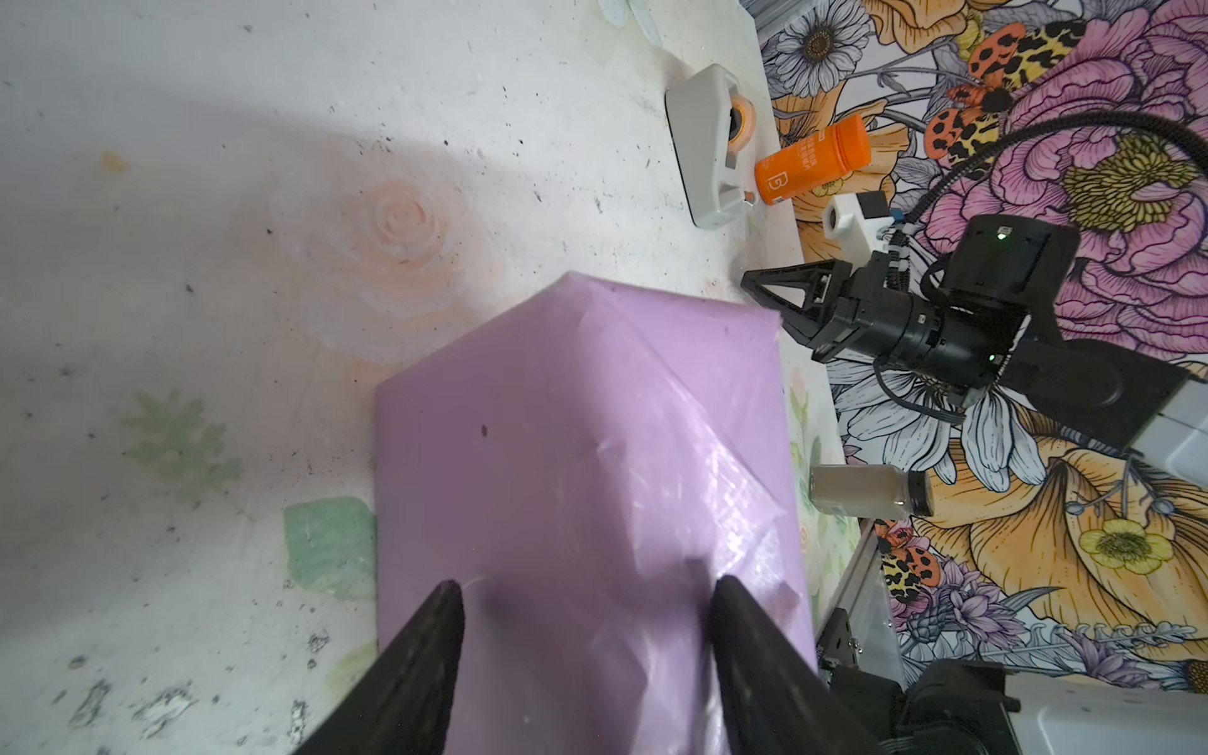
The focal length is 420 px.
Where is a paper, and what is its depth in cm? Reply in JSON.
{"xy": [555, 426], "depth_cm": 8.3}
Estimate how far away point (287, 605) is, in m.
0.143
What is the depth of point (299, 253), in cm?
16.1
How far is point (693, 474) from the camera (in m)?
0.090
